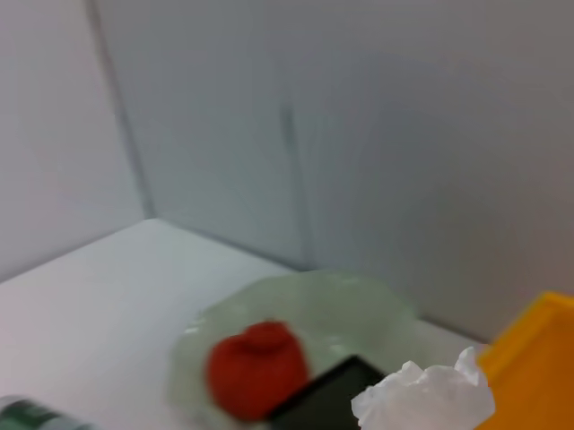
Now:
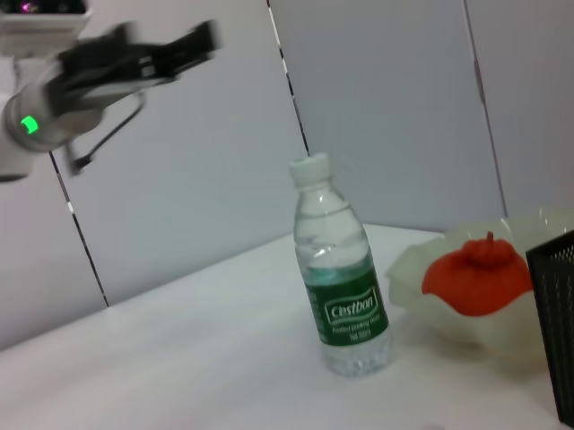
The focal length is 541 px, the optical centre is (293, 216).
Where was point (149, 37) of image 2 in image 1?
out of view
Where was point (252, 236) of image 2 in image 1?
[61, 238]
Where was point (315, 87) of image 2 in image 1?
[128, 82]
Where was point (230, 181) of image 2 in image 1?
[32, 180]
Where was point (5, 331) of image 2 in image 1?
out of view
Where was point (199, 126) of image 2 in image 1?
out of view
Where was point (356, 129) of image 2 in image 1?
[172, 136]
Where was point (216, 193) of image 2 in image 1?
[14, 195]
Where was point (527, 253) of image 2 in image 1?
[266, 414]
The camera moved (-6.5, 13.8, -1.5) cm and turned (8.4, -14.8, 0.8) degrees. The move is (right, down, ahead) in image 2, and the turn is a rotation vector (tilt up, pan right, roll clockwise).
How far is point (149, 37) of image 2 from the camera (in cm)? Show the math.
Match in image 1: out of view, so can't triangulate
Depth by eye ≈ 84.4 cm
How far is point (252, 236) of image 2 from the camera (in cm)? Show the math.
Match in image 1: (61, 238)
Lens distortion: small
With the camera's turn undone = (61, 238) rotated by (-8.4, 14.8, -0.8) degrees = (212, 317)
Parallax in y = 317 - 236 = 81 px
Pixels from centre = 317 - 216 = 101 px
Depth = (focal length * move down - pixels from centre * move ahead) / parallax = (541 * 13.8 - 101 * (-1.5)) / 81 = (7465.8 - (-151.5)) / 81 = 7617.3 / 81 = 94.0 cm
